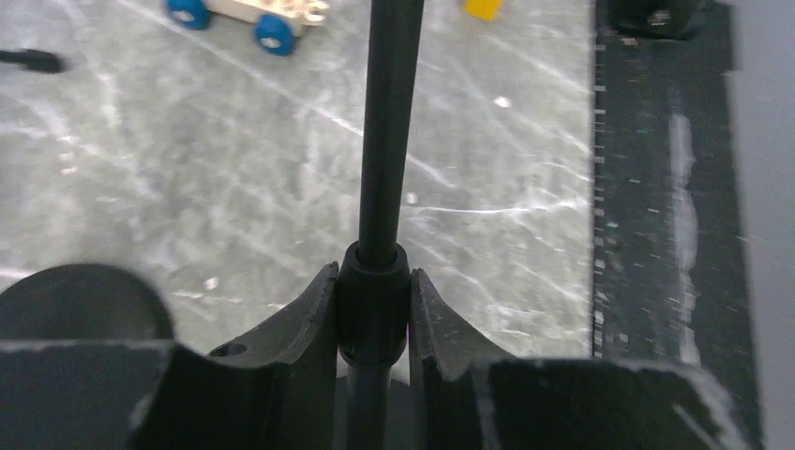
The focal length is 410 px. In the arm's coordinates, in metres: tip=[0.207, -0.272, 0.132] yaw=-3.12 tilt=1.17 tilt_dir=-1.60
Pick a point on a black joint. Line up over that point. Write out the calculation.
Black joint: at (373, 288)
Spot straight below the gripper: (379, 274)
Error right in the image ≈ -0.004 m
Error up in the image ≈ -0.009 m
Image right, in the arm's axes = (cos(yaw), sin(yaw)) = (cos(-3.12), sin(-3.12)) = (-1.000, -0.022)
Image up, in the arm's axes = (-sin(yaw), cos(yaw)) = (0.022, -1.000)
Move = error right × image right + error up × image up = -0.004 × (-1.000, -0.022) + (-0.009) × (0.022, -1.000) = (0.004, 0.009) m
New position = tip + move = (0.207, -0.272) + (0.004, 0.009) = (0.211, -0.263) m
Length of the move = √(0.004² + 0.009²) = 0.010 m
Lined up to begin with (within 0.02 m)? 0.010 < 0.02, so yes
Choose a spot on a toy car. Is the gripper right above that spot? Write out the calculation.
Toy car: at (279, 18)
Spot straight below the gripper: (379, 274)
Error right in the image ≈ -0.068 m
Error up in the image ≈ 0.191 m
Image right, in the arm's axes = (cos(yaw), sin(yaw)) = (cos(-3.12), sin(-3.12)) = (-1.000, -0.022)
Image up, in the arm's axes = (-sin(yaw), cos(yaw)) = (0.022, -1.000)
Move = error right × image right + error up × image up = -0.068 × (-1.000, -0.022) + 0.191 × (0.022, -1.000) = (0.072, -0.190) m
New position = tip + move = (0.207, -0.272) + (0.072, -0.190) = (0.279, -0.462) m
Length of the move = √(0.072² + (-0.190)²) = 0.203 m
Lined up (within 0.02 m)? 0.203 ≥ 0.02, so no
